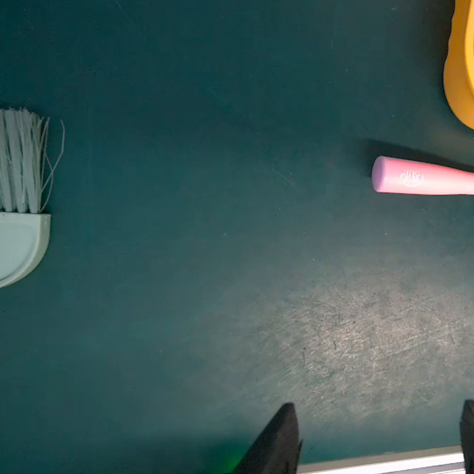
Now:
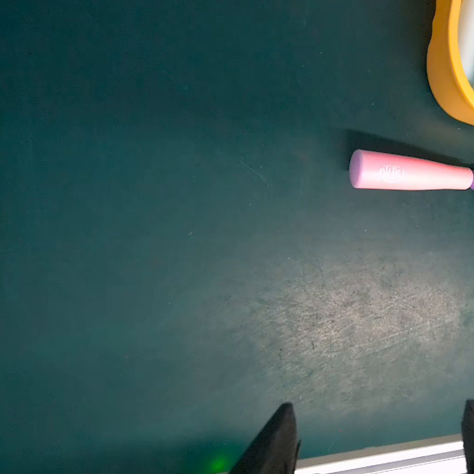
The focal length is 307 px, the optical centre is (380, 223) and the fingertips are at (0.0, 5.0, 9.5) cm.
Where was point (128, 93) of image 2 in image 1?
[176, 107]
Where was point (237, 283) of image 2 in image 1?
[265, 283]
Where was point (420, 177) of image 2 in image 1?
[438, 182]
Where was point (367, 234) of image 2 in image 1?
[388, 237]
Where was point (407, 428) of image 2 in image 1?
[426, 435]
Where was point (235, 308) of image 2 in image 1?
[262, 306]
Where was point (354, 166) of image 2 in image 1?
[376, 171]
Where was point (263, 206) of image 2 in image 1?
[291, 210]
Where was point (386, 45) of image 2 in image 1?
[406, 63]
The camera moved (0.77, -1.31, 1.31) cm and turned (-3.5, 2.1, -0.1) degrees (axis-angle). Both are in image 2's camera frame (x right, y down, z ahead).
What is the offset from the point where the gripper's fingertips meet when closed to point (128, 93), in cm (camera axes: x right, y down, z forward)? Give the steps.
Match in image 1: (176, 107)
Lens distortion: small
Without the rotation = (176, 107) rotated by (3.5, -2.1, 0.1) degrees = (154, 81)
Disparity in x = 154 - 128 = 26 px
Pixels from centre = 154 - 380 = -226 px
Depth = (focal length × move right - pixels from centre × move ahead) / disparity = (307 × 0.77 - (-226) × 1.31) / 26 = (236.39 - (-296.06)) / 26 = 532.45 / 26 = 20.5 cm
Right of the camera ≈ -16.9 cm
Down from the camera ≈ -8.2 cm
From the fingertips = (right, down, depth) - fingertips = (-16.9, -8.2, 20.5) - (0.0, 5.0, 9.5) = (-16.9, -13.2, 11.0) cm
If I closed now, would that point be between the fingertips? no
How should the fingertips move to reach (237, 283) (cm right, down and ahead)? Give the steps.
Match in image 1: (265, 283)
Lens distortion: small
Without the rotation = (265, 283) rotated by (3.5, -2.1, 0.1) degrees = (253, 264)
Disparity in y = 264 - 283 = -19 px
Pixels from centre = 264 - 223 = 41 px
Depth = (focal length × move down - pixels from centre × move ahead) / disparity = (307 × (-1.31) - 41 × 1.31) / (-19) = (-402.17 - 53.71) / (-19) = -455.88 / (-19) = 24.0 cm
Right of the camera ≈ -11.2 cm
Down from the camera ≈ 4.4 cm
From the fingertips = (right, down, depth) - fingertips = (-11.2, 4.4, 24.0) - (0.0, 5.0, 9.5) = (-11.2, -0.6, 14.5) cm
If I closed now, would that point be between the fingertips? no
